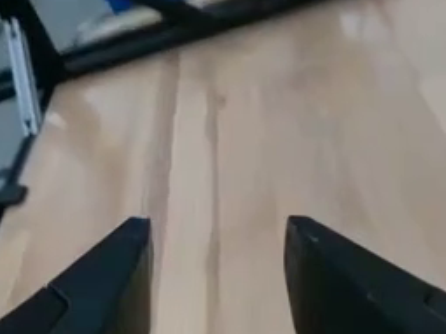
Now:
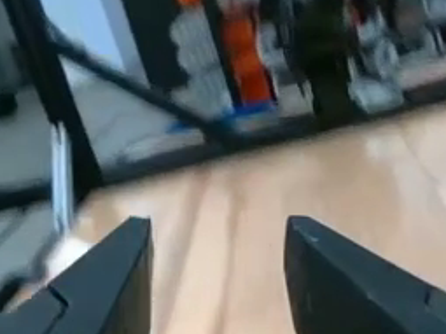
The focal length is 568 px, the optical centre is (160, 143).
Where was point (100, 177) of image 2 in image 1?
[64, 72]
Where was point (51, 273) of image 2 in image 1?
[32, 191]
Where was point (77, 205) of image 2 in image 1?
[44, 106]
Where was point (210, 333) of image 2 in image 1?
[207, 264]
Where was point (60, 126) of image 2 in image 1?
[13, 22]
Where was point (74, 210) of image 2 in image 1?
[41, 112]
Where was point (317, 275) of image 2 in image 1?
on the gripper
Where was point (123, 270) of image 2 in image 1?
on the gripper
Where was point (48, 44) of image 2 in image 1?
out of view
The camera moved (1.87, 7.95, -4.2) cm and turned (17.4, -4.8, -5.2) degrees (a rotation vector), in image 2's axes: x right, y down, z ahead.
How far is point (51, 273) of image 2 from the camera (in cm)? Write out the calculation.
Same point in image 1: (32, 191)
Lens distortion: small
With the camera's turn undone = (32, 191) rotated by (-17.4, 4.8, 5.2) degrees = (62, 362)
Parallax in y = 362 - 273 = 89 px
Pixels from centre = 362 - 143 = 219 px
Depth = (focal length * move down - pixels from centre * move ahead) / parallax = (568 * 7.95 - 219 * (-4.2)) / 89 = (4515.6 - (-919.8)) / 89 = 5435.4 / 89 = 61.1 cm
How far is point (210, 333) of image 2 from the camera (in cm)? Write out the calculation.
Same point in image 1: (207, 264)
Lens distortion: small
With the camera's turn undone = (207, 264) rotated by (-17.4, 4.8, 5.2) degrees = (243, 473)
Parallax in y = 473 - 333 = 140 px
Pixels from centre = 473 - 143 = 330 px
Depth = (focal length * move down - pixels from centre * move ahead) / parallax = (568 * 7.95 - 330 * (-4.2)) / 140 = (4515.6 - (-1386)) / 140 = 5901.6 / 140 = 42.2 cm
